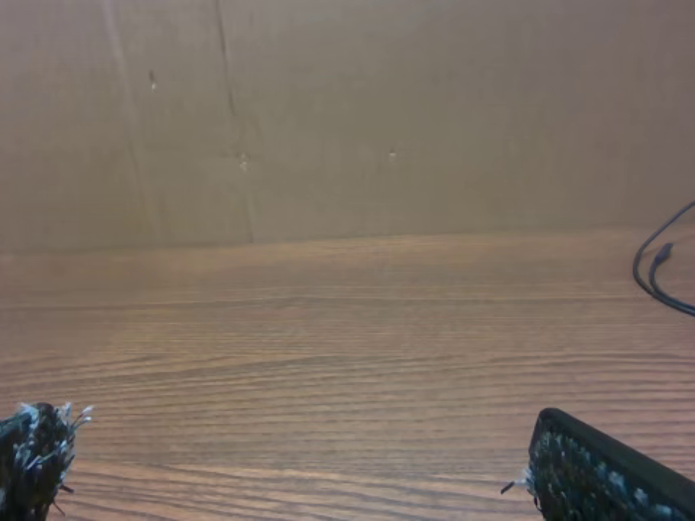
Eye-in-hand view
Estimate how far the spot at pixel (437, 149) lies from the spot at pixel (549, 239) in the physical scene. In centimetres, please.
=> The distance of the spot at pixel (549, 239) from the spot at pixel (437, 149) is about 17.5 cm.
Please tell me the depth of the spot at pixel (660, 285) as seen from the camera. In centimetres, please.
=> Along the camera's viewing axis, the spot at pixel (660, 285) is 48.6 cm out.
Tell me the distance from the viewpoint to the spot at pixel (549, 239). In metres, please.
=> The spot at pixel (549, 239) has a depth from the camera of 0.597 m.
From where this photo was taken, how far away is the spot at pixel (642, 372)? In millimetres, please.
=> Relative to the camera, the spot at pixel (642, 372) sits at a depth of 375 mm.
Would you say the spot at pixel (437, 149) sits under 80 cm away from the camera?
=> yes
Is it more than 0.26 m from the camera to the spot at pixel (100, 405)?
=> yes
